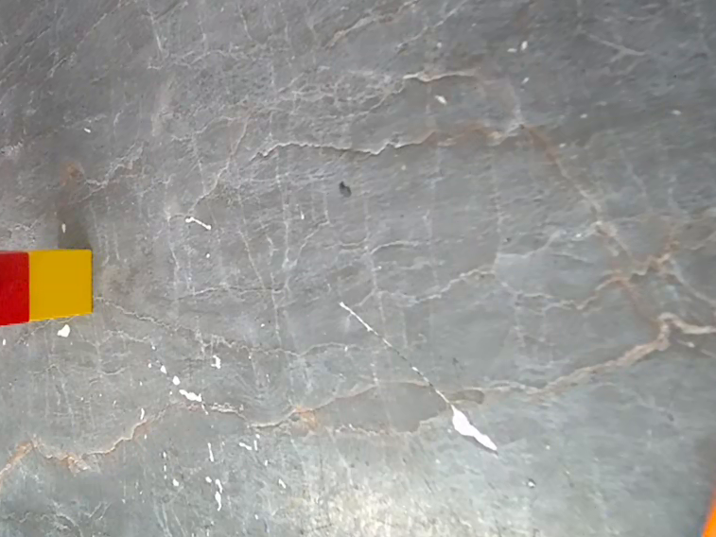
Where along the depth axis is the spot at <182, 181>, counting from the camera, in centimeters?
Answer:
About 27.8 centimeters from the camera.
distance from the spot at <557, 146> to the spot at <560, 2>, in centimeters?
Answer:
3.9 centimeters
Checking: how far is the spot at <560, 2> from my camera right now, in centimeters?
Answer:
It's roughly 20.3 centimeters from the lens.
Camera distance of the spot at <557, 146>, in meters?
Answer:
Somewhere near 0.206 meters.
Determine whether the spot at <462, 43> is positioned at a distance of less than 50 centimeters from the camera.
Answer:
Yes.
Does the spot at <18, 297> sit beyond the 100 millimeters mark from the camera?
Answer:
Yes.
